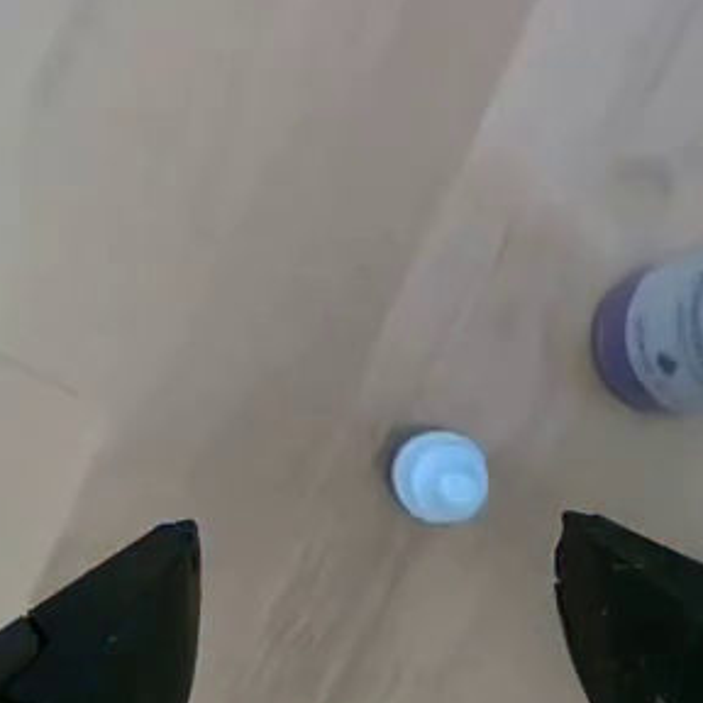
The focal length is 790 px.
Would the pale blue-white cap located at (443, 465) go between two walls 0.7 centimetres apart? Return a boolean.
false
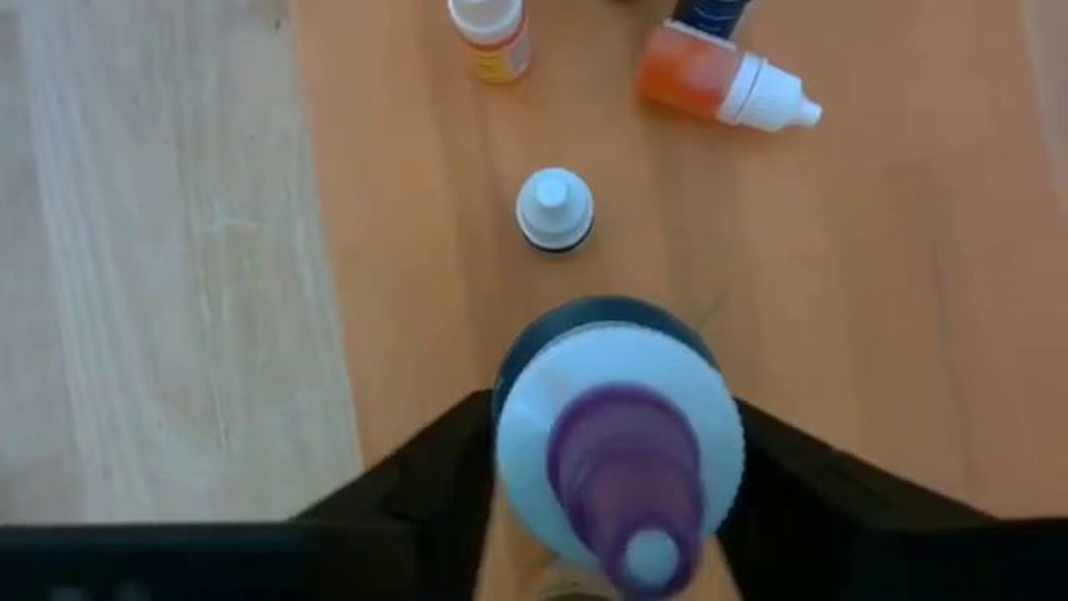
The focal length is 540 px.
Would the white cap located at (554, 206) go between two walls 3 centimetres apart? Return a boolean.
true
